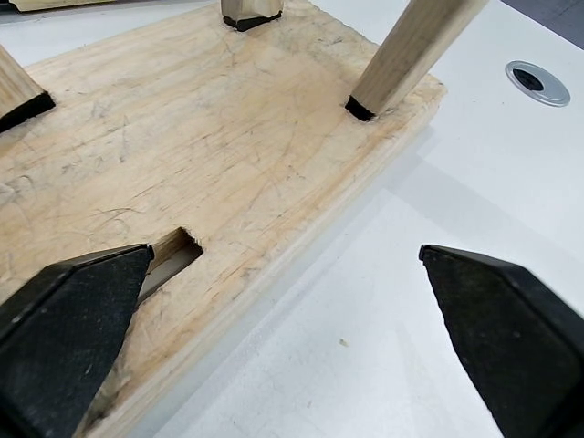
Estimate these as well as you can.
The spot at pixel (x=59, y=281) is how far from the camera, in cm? 6.2 cm
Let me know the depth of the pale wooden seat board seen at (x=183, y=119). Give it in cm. 13.8 cm
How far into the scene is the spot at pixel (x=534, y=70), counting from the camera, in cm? 24.3 cm
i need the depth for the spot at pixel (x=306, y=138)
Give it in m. 0.141 m
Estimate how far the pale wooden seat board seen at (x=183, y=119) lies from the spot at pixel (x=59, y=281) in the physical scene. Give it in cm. 10.2 cm
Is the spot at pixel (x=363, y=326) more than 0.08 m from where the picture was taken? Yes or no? yes
